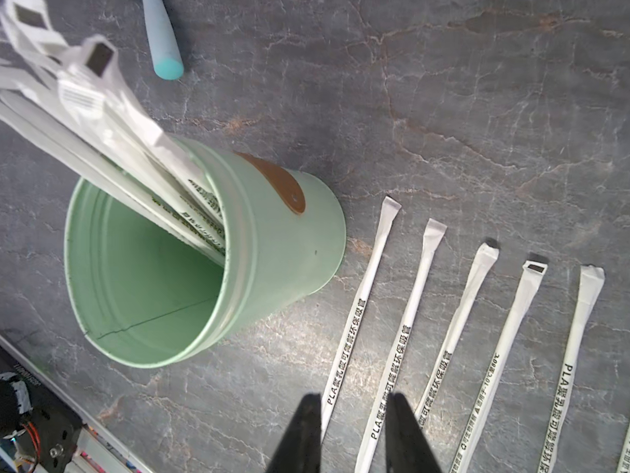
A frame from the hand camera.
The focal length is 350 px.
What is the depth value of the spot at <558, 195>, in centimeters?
~23.2 cm
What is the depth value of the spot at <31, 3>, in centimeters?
~10.3 cm
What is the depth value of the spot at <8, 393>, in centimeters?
~44.5 cm
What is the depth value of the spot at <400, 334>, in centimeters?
~27.5 cm
